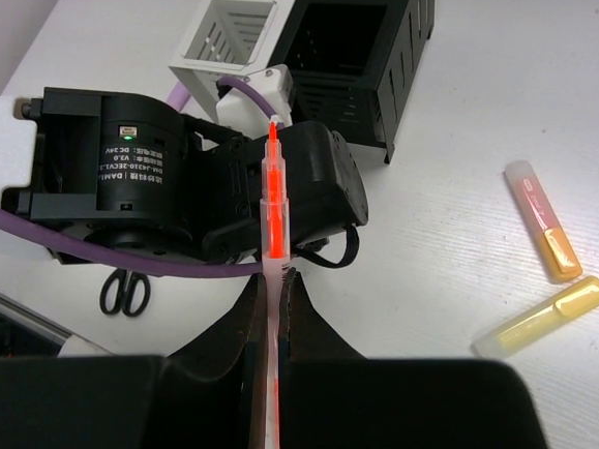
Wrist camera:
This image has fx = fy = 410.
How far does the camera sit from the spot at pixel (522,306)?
around 0.365 metres
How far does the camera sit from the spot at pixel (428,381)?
around 0.032 metres
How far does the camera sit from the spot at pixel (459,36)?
around 0.474 metres
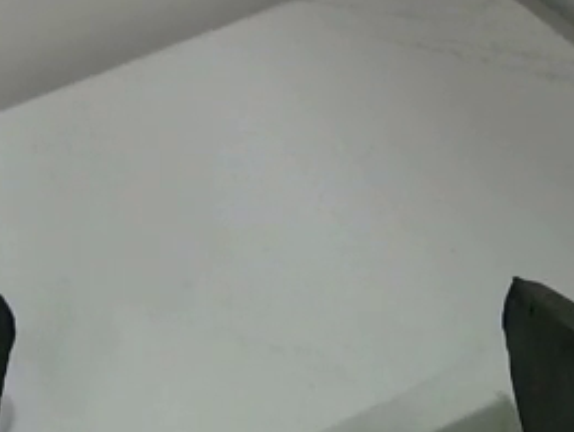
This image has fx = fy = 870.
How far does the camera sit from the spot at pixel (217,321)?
around 0.463 metres
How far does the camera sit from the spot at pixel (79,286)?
around 0.503 metres
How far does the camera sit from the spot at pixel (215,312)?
around 0.466 metres
